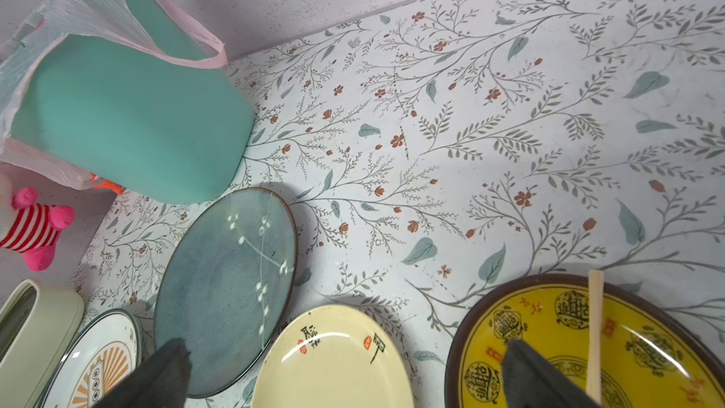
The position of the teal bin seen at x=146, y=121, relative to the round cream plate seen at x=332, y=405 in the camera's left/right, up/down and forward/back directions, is 22 centimetres to the left, 24 centimetres up and 11 centimetres forward.
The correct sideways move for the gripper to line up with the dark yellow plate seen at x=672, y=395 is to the right.
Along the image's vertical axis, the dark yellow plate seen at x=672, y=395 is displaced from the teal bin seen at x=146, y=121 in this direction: down.
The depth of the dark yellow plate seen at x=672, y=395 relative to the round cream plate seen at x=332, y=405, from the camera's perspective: closer.
